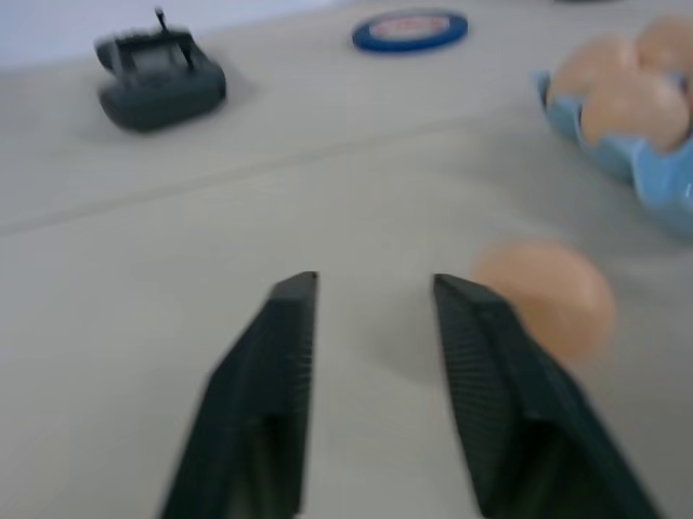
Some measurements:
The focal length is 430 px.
<question>What's the depth to the single egg located at <547, 297>?</question>
<answer>About 5.4 in from the camera.</answer>
<question>How far into the scene is point <592, 112>, counting from the camera?</question>
<answer>Estimated at 7.9 in.</answer>
<question>Report the point-to-point distance between point <494, 293> and point <534, 280>.</question>
<answer>Roughly 2.7 in in a straight line.</answer>
<question>Along the viewing direction, how far away is point <494, 293>?</question>
<answer>Point <494, 293> sits about 3.3 in away.</answer>
